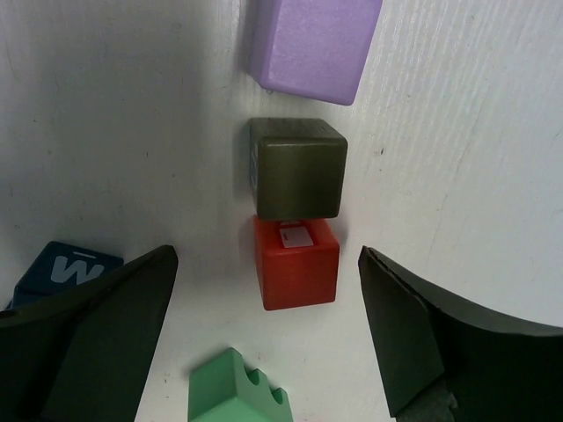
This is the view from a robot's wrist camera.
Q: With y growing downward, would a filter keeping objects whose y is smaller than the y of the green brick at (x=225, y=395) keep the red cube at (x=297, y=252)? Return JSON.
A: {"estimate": "yes"}
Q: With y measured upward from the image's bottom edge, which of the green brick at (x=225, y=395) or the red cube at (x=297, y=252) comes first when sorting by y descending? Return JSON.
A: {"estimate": "the red cube"}
